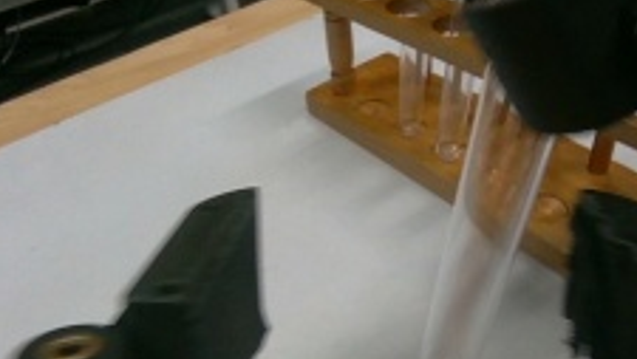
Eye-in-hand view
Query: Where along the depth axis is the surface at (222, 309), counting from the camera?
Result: 8.2 cm.
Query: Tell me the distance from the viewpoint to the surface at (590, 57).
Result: 7.8 cm.
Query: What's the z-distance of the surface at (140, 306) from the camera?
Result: 7.3 cm.
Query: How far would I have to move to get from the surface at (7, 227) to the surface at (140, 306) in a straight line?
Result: 30.0 cm.
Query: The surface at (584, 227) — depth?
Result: 9.2 cm.
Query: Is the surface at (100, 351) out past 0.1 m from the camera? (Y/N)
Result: N.
